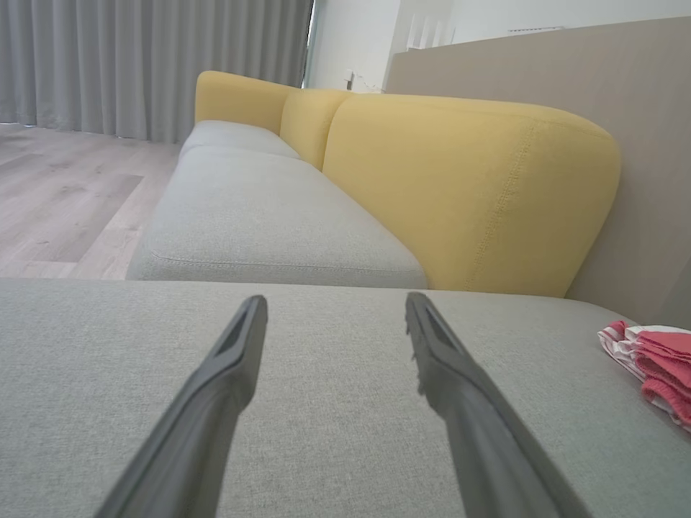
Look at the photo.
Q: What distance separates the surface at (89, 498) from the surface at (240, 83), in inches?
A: 112.8 inches
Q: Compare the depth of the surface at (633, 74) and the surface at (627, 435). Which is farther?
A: The surface at (633, 74)
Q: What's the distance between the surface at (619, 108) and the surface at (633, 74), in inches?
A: 2.7 inches
